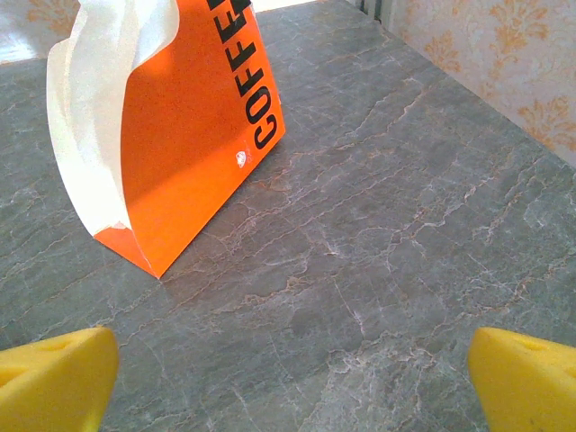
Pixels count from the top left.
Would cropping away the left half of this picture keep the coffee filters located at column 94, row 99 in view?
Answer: no
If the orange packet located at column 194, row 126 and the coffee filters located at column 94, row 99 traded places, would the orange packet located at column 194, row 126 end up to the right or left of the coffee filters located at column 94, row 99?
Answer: left
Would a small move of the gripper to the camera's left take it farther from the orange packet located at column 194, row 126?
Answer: no
